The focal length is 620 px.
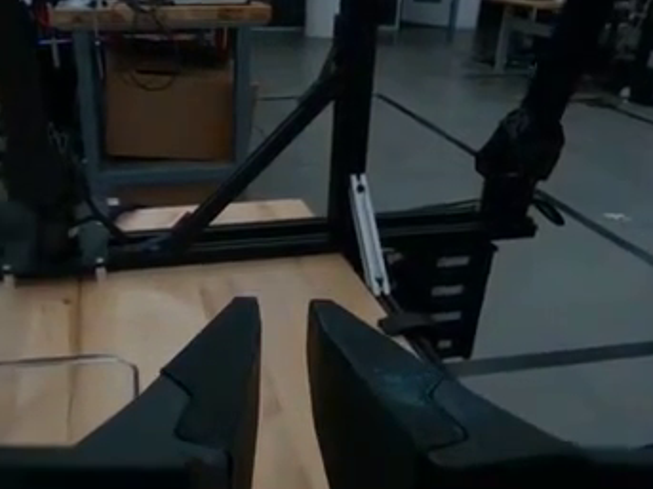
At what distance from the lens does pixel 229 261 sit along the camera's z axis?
788mm

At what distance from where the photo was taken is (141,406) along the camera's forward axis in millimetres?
65

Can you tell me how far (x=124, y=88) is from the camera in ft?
7.60

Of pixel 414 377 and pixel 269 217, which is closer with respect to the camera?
pixel 414 377

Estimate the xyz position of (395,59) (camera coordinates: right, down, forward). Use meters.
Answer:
(0.644, -1.794, 6.080)

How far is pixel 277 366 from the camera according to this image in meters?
0.60

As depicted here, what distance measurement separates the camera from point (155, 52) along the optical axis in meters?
2.39

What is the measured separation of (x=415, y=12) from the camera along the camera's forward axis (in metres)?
6.41

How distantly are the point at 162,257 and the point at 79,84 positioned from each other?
1684mm

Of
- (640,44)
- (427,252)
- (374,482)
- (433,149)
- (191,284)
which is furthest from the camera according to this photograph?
(640,44)

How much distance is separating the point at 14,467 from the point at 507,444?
0.05 meters

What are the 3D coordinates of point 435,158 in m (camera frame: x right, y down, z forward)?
(0.651, -0.531, 3.921)

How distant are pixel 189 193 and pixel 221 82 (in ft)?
1.47

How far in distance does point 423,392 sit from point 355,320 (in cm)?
2.6

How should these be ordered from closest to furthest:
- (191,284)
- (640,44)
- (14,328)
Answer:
(14,328)
(191,284)
(640,44)

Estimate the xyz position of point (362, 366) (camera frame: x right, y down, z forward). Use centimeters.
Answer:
(0.4, 1.6, 8.1)

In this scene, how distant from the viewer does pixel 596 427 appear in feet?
6.20

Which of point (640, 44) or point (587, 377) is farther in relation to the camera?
point (640, 44)

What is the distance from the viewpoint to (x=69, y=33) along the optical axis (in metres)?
2.15

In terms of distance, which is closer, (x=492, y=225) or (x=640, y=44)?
(x=492, y=225)

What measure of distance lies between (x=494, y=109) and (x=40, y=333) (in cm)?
490.5

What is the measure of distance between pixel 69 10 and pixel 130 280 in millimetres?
1720

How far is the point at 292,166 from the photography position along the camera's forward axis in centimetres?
324.8
